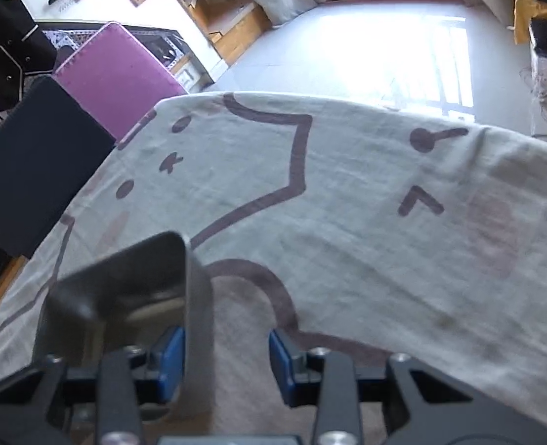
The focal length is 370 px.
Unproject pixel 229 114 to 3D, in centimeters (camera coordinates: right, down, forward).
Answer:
(-3.9, -10.1, 33.1)

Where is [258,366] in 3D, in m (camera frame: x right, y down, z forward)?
(-0.007, 0.074, 0.181)

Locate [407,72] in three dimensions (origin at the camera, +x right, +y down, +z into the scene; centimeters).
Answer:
(58.3, -63.7, 140.6)

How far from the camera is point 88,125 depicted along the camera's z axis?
0.74 meters

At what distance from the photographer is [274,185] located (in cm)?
25.1

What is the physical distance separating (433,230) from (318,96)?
15.5 cm

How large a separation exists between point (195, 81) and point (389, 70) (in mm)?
1167

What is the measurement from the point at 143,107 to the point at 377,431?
5.629 ft

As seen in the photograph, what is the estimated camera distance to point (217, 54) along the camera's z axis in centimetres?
209.7

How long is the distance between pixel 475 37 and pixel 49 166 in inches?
69.00

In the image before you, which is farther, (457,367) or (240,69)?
(240,69)

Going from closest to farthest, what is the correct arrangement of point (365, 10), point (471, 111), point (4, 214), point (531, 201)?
1. point (531, 201)
2. point (4, 214)
3. point (471, 111)
4. point (365, 10)

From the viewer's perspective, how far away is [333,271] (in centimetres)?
19.3

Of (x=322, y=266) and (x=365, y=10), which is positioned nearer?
(x=322, y=266)

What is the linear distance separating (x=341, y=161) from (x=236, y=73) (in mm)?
2041

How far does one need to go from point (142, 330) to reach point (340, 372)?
15.1 centimetres

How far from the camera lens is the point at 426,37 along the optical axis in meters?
1.50

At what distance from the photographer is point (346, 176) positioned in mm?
226

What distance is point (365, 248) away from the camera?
192 millimetres

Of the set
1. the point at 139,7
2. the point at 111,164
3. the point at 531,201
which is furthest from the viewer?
the point at 139,7

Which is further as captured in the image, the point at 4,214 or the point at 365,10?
the point at 365,10

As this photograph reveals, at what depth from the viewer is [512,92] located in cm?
110.7

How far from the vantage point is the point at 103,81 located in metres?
1.44
